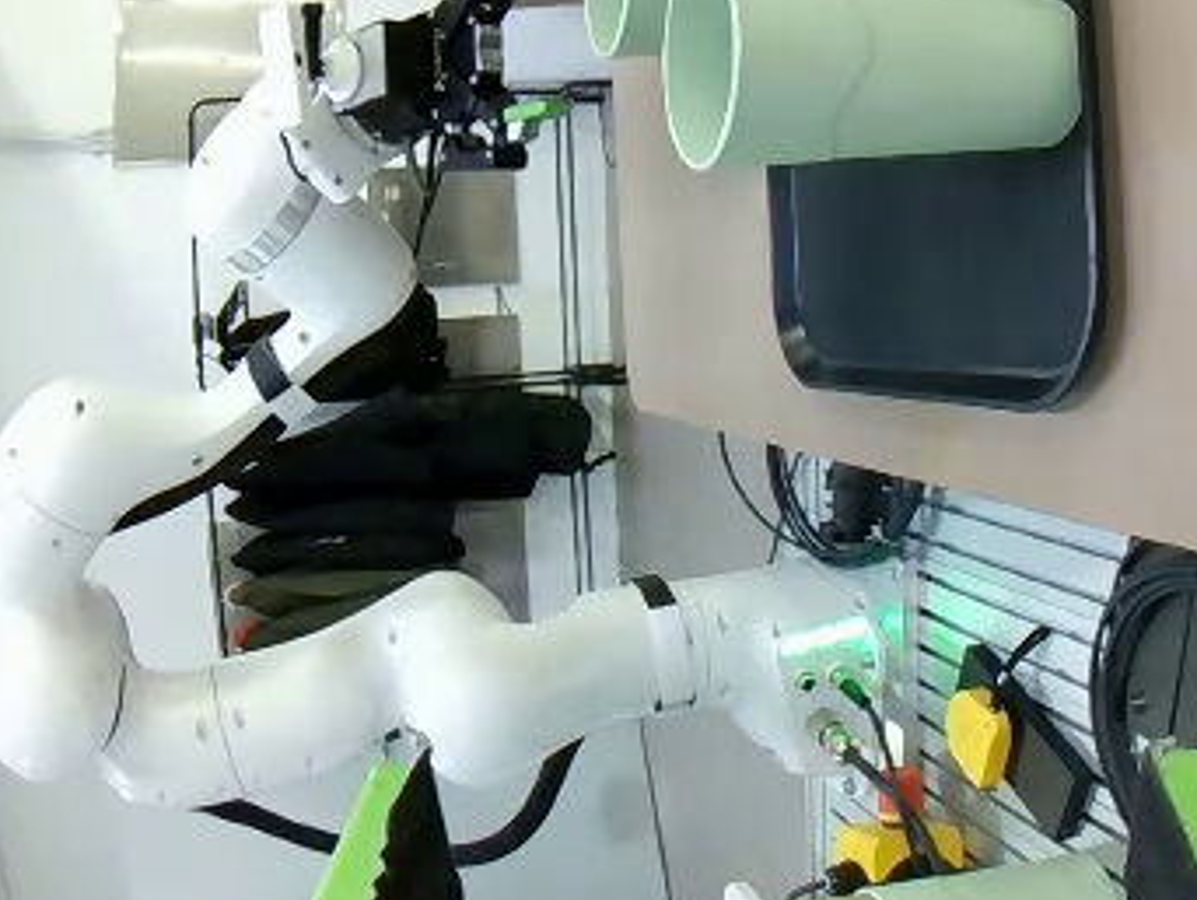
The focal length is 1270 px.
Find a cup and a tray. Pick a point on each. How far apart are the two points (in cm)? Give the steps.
Cup: at (803, 61), depth ≈ 44.1 cm
Tray: at (936, 278), depth ≈ 63.4 cm
Offset across the image ≈ 9.2 cm
Depth offset = 63.4 - 44.1 = 19.3 cm
Straight-line distance = √(offset across the image² + depth offset²) = √(9.2² + 19.3²) = 21.4 cm
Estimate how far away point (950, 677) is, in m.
0.939
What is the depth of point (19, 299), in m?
3.617
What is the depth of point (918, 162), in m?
0.638
